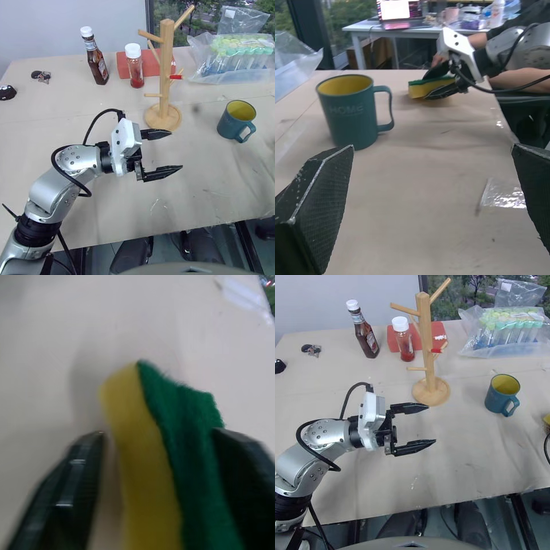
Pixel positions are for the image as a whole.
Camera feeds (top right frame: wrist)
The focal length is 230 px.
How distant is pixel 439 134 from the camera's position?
0.375m

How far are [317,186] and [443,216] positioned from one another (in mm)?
202

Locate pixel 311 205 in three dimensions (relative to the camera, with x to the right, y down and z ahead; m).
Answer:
(-0.028, 0.019, 0.062)

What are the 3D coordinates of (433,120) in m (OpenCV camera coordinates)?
(0.037, -0.030, 0.411)

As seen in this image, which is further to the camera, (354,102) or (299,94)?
(299,94)

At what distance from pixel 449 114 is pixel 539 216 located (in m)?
0.351

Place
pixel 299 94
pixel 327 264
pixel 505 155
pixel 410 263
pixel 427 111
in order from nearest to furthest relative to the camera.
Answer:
1. pixel 327 264
2. pixel 410 263
3. pixel 505 155
4. pixel 427 111
5. pixel 299 94

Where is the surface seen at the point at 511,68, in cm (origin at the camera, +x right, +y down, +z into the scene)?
(15.7, -10.9, 35.7)

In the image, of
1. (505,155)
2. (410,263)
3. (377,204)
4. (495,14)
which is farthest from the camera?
(495,14)

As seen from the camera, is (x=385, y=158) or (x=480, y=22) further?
(x=480, y=22)

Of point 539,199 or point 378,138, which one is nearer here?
point 539,199

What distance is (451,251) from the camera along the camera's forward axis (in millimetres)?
212

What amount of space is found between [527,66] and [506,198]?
20.9cm

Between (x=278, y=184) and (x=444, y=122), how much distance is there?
27.2 cm

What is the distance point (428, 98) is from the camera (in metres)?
0.468

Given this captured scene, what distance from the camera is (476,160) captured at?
1.038 feet

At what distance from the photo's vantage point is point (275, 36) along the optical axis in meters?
0.480

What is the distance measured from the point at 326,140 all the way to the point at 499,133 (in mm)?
284

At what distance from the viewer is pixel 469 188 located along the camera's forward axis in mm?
274

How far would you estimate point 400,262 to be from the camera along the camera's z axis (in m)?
0.205

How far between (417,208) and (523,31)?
0.291 m

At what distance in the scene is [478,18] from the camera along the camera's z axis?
130.4 centimetres

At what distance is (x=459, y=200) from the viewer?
261 mm
